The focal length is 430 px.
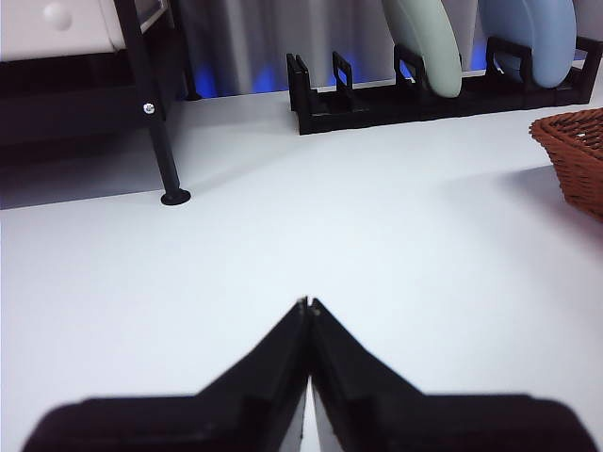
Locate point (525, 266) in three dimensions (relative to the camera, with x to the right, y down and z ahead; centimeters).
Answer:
(15.8, 2.9, 31.3)

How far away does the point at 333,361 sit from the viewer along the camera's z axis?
9.0 cm

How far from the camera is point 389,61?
0.737 metres

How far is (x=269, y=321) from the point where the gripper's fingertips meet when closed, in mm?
156

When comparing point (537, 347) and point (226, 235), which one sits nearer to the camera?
point (537, 347)

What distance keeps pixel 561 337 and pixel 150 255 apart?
0.299 metres

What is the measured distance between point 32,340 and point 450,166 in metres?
0.402

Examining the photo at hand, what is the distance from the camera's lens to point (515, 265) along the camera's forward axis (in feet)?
1.037

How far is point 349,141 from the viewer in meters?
0.532

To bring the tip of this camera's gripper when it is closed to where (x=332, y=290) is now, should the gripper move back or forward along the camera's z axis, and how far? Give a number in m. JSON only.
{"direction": "forward", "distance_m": 0.171}

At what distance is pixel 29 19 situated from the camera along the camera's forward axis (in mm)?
323

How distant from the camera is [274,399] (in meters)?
0.077

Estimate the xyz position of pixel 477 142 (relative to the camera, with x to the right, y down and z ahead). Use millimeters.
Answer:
(199, -99, 506)

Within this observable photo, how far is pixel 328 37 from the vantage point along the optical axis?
707 millimetres

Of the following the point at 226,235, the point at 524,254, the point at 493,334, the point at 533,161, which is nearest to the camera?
the point at 493,334

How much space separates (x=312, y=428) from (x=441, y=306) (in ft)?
0.391

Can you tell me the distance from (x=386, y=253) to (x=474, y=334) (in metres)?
0.095

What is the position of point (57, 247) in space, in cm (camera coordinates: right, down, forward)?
(-21.6, 1.8, 37.0)

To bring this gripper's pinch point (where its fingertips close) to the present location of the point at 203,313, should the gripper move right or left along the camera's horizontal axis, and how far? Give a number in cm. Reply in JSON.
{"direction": "left", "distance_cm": 7.1}

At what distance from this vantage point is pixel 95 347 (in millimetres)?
272

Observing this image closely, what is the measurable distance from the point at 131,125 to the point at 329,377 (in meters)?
0.338

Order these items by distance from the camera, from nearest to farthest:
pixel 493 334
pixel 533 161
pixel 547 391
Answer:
pixel 547 391 < pixel 493 334 < pixel 533 161

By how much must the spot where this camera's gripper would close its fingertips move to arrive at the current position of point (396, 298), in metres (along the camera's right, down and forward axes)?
(0.060, 0.023, 0.160)

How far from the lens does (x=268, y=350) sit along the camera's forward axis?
9.5cm

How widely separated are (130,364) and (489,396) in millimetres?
249

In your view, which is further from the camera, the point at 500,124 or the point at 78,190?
the point at 500,124
